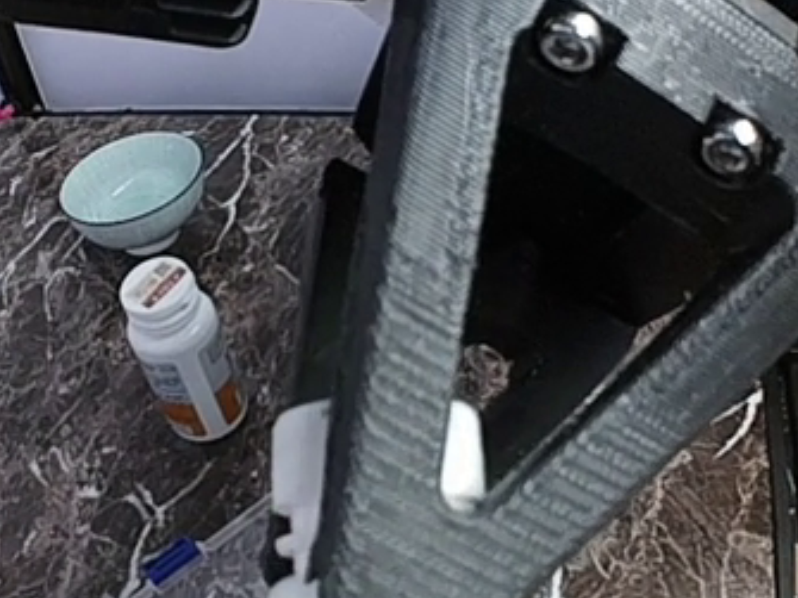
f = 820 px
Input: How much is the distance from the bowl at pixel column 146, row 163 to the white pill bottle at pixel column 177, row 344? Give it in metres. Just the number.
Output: 0.239
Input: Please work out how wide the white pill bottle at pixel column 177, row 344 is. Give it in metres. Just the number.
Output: 0.046
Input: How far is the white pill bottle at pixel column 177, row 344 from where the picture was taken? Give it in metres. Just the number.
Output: 0.412
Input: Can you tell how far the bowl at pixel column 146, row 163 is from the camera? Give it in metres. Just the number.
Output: 0.605
